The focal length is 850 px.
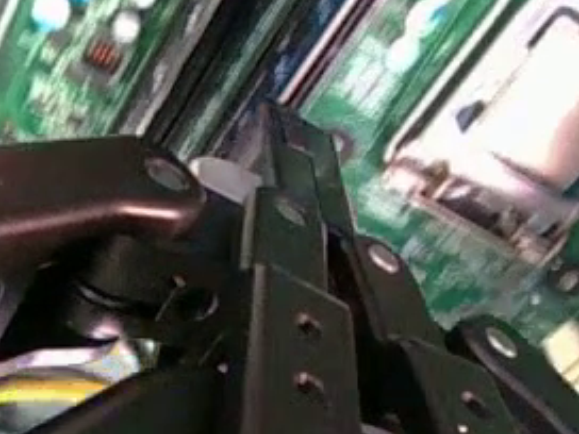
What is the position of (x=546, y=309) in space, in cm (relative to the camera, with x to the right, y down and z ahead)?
(6.9, 2.5, 23.4)

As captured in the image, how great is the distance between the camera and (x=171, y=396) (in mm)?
85

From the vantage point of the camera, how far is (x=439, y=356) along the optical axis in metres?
0.106

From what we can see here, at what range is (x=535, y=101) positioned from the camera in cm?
19.4

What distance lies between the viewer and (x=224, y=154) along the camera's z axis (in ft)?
0.671

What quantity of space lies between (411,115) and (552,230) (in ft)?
0.159

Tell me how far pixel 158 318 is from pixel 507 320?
0.477 ft

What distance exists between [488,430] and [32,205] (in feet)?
0.190

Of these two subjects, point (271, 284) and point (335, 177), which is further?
point (335, 177)

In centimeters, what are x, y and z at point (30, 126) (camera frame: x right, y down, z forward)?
(-6.3, -2.2, 20.1)

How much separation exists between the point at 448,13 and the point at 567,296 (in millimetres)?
88

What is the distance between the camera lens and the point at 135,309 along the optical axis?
4.42 inches

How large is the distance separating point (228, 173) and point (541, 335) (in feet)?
0.423

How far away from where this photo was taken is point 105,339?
11.0cm

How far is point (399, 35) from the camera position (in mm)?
190

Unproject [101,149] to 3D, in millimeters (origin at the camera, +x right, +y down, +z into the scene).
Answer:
(-26, -9, 116)

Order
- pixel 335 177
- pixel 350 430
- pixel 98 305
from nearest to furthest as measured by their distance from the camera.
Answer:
pixel 350 430 < pixel 98 305 < pixel 335 177

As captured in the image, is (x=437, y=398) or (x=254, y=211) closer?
(x=437, y=398)

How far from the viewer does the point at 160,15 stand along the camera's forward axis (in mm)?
179

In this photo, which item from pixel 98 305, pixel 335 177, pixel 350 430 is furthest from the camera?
pixel 335 177

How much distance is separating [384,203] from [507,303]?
47 mm

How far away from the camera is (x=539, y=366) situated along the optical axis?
126 millimetres

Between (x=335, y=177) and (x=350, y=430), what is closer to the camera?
(x=350, y=430)
